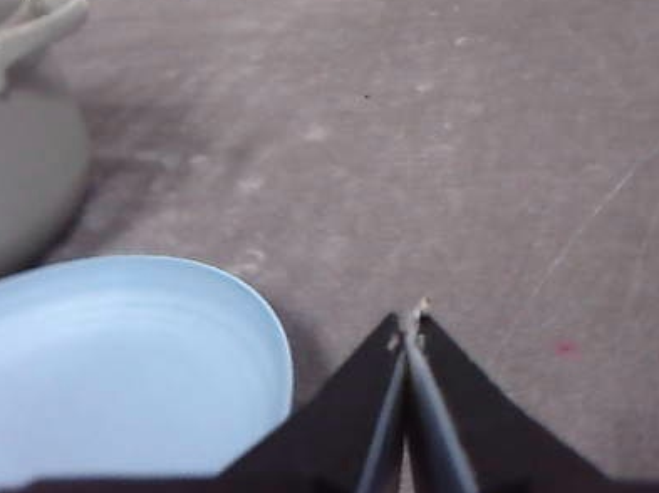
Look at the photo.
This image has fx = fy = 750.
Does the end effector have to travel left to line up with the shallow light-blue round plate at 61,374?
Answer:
Yes.
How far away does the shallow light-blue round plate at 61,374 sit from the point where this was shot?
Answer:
31.8 centimetres.
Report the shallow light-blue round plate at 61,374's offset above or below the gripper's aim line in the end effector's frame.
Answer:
Down 11.6 centimetres.
